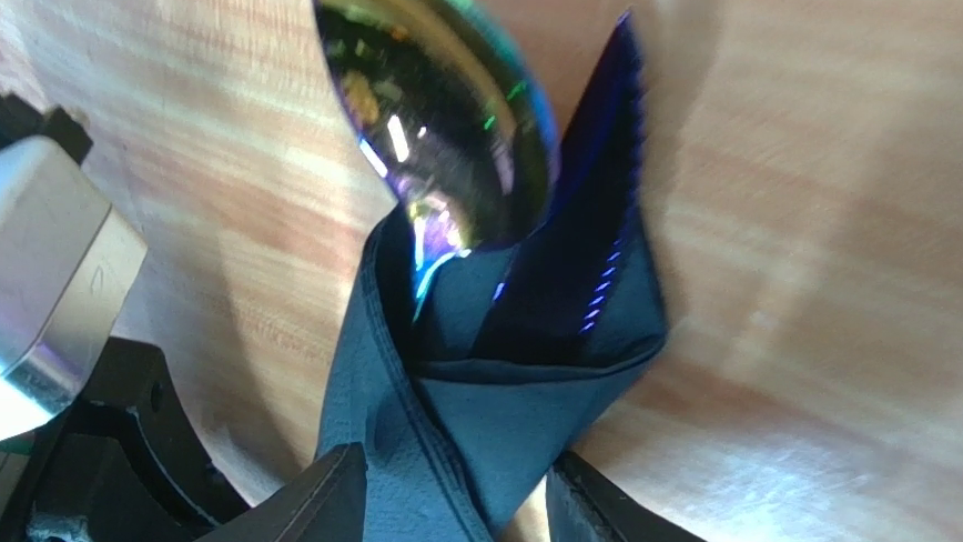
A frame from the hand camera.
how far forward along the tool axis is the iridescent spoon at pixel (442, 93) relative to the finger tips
0.008 m
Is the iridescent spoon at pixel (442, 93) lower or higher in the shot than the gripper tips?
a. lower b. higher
b. higher
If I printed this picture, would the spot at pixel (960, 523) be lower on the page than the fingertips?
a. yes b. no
a. yes
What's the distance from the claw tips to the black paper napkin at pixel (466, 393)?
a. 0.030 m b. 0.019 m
b. 0.019 m
